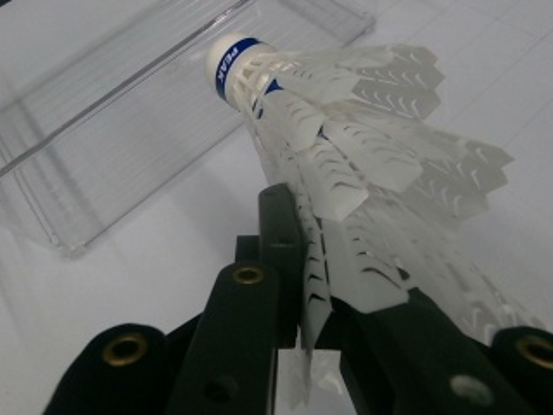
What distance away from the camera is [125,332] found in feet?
0.197

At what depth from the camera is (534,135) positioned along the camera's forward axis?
207 mm

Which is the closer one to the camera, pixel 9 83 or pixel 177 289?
pixel 177 289

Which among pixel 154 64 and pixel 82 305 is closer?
pixel 82 305

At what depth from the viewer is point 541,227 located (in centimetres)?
18.5

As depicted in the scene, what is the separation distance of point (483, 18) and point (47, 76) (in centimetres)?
31.5

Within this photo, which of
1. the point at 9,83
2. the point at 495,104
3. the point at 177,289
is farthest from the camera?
the point at 9,83

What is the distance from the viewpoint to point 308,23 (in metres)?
0.269

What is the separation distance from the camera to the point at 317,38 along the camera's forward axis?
26.1 centimetres

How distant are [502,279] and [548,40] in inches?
6.28

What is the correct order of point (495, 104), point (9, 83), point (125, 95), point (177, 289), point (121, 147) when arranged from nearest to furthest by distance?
point (177, 289)
point (495, 104)
point (121, 147)
point (125, 95)
point (9, 83)

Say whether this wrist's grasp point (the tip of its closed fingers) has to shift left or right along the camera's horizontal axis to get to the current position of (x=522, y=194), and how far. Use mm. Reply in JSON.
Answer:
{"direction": "right", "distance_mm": 120}

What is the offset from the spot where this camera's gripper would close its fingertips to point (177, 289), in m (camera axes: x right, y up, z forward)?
(-0.057, -0.037, 0.083)

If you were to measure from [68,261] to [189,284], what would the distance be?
2.99 inches

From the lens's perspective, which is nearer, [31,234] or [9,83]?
[31,234]

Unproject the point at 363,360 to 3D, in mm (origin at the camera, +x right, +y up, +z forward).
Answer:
(15, -26, 64)

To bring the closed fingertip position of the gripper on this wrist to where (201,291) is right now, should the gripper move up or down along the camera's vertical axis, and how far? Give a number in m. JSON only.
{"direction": "down", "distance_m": 0.037}

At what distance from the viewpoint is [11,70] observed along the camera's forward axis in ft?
0.959

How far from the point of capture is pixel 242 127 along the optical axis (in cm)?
23.6

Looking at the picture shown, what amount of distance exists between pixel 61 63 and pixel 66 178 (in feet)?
0.372

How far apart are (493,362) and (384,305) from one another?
0.018m

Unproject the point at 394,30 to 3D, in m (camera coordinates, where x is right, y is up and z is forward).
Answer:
(0.080, 0.120, 0.255)

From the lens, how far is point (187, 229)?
21.0 cm

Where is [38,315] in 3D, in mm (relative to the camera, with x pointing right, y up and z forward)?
(-130, -59, 199)

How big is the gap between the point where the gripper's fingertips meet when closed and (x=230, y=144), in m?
0.132

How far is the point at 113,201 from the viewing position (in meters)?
0.224

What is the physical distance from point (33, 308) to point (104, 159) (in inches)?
3.82
